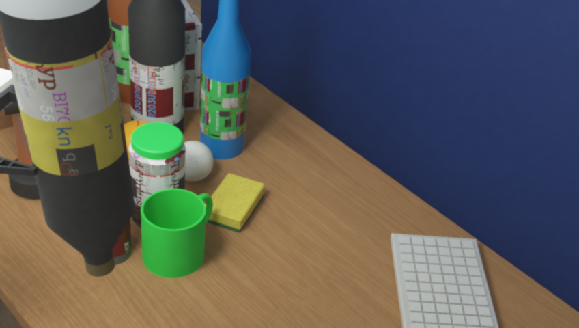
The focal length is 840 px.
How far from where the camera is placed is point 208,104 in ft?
4.36

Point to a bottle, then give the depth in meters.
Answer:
(72,120), 0.714 meters

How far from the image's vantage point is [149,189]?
1177mm

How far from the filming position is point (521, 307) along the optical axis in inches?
46.35

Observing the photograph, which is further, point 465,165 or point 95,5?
point 465,165

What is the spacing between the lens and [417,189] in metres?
1.59

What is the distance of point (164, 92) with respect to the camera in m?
1.33

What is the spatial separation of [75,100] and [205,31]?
128.5 cm

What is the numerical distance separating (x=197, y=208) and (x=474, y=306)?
15.96 inches

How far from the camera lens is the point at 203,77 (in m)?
1.31

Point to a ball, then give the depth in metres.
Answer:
[197, 161], 1.292 metres

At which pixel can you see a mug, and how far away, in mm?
(174, 244), 1123 mm

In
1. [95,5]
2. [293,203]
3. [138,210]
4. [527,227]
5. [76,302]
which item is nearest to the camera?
[95,5]

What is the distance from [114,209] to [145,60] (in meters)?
0.55

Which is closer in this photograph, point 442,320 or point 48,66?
point 48,66

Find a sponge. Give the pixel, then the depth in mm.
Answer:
(235, 202), 1262 mm

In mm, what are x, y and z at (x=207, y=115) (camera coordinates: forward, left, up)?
(1344, 132, 77)

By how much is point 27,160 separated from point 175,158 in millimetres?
241

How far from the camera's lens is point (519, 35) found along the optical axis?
1.29 metres

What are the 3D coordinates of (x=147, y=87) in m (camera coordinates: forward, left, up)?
(1.326, 0.224, 0.122)

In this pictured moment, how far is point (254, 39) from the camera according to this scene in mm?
1826
